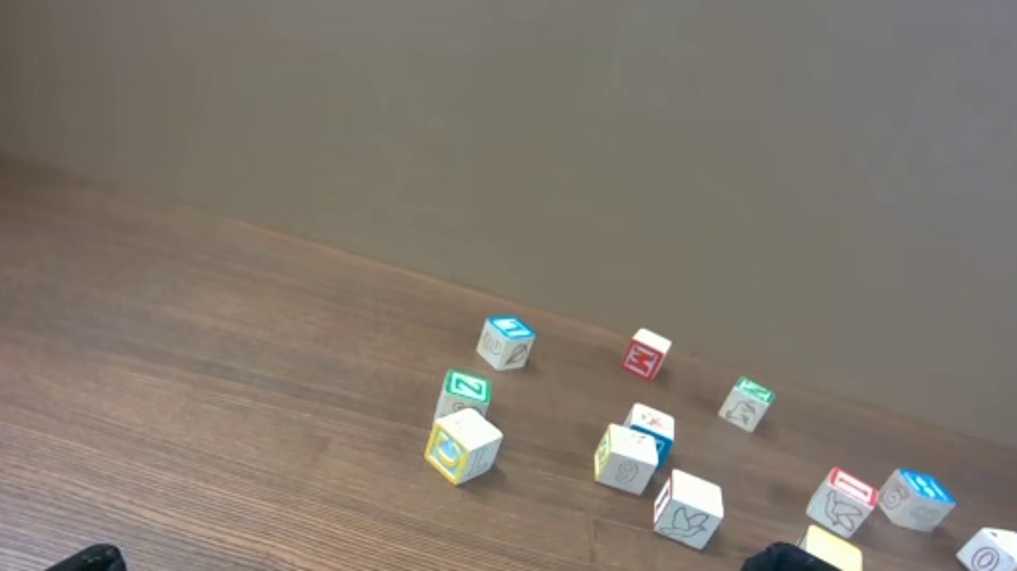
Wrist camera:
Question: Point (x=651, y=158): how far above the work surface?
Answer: 0.164 m

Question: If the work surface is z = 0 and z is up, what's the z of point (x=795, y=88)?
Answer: 0.247 m

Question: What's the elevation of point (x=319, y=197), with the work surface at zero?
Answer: 0.045 m

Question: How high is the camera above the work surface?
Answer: 0.247 m

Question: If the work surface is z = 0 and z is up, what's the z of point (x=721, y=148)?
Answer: 0.188 m

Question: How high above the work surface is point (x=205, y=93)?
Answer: 0.110 m

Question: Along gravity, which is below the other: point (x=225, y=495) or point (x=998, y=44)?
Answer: point (x=225, y=495)

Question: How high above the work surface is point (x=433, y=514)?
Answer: 0.000 m

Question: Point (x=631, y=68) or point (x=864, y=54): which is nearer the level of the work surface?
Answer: point (x=631, y=68)

